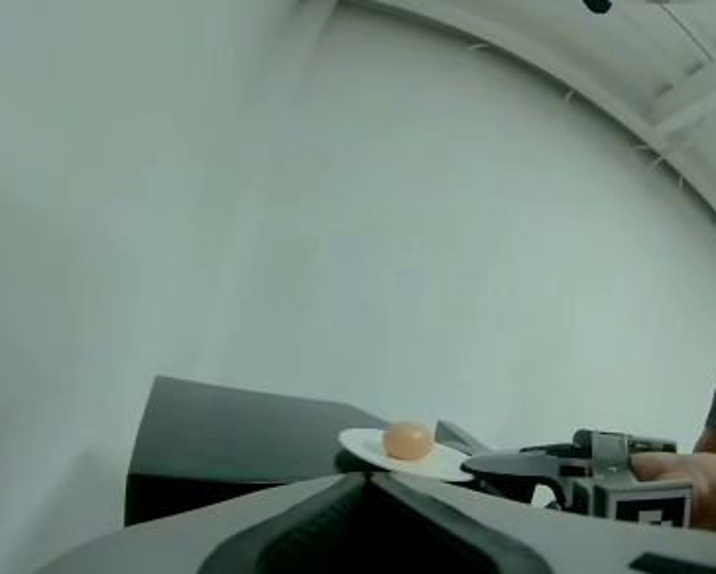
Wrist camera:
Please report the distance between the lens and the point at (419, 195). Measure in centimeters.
Roughly 105.8 centimeters.
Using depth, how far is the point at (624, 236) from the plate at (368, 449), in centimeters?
approx 168.2 centimeters
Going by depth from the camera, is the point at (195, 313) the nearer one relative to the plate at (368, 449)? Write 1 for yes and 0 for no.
0
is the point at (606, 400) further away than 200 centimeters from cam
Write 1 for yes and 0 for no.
0
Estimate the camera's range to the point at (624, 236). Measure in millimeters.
It's about 1205 millimeters away.
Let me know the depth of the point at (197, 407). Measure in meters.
Around 0.295 meters.
